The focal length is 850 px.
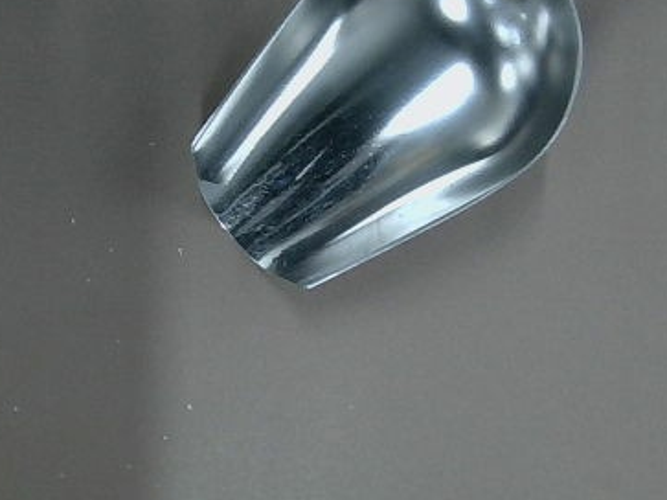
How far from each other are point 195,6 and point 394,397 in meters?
0.174

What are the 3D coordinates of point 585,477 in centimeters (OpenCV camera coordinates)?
(10.2, 9.3, 34.8)

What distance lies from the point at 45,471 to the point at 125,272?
0.089 metres

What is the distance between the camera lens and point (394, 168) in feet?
1.022

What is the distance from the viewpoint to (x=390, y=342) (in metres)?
0.342

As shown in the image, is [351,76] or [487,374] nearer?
[351,76]

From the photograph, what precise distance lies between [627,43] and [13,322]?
0.266 metres

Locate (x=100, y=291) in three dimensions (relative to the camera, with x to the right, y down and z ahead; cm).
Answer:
(-9.4, 1.7, 33.7)

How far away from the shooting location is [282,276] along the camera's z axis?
327 millimetres

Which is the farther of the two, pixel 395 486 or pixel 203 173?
pixel 395 486

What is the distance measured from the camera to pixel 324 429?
343 mm

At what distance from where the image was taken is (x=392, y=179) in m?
0.312

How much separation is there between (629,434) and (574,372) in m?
0.035

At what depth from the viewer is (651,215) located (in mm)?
342

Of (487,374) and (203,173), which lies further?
(487,374)

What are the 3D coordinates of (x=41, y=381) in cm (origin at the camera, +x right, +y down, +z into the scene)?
(-11.8, 5.3, 33.8)

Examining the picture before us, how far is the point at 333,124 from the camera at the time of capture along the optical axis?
0.310 m

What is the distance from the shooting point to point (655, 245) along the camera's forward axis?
34.3 centimetres

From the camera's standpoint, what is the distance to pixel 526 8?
0.296m

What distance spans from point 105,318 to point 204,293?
4.1 cm

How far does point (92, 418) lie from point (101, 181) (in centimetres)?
9.6
